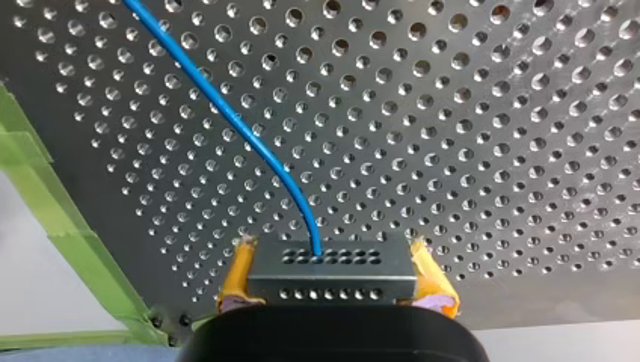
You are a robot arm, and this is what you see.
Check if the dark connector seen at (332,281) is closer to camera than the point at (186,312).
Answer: yes
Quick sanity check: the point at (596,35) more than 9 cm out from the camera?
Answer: yes
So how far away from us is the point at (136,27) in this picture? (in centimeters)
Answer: The camera is 24.8 cm from the point at (136,27).
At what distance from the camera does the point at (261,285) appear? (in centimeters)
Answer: I'd estimate 10.9 cm.
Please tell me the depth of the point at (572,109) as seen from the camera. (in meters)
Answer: Looks like 0.254 m.
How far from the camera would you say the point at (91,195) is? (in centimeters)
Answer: Roughly 33.0 cm.
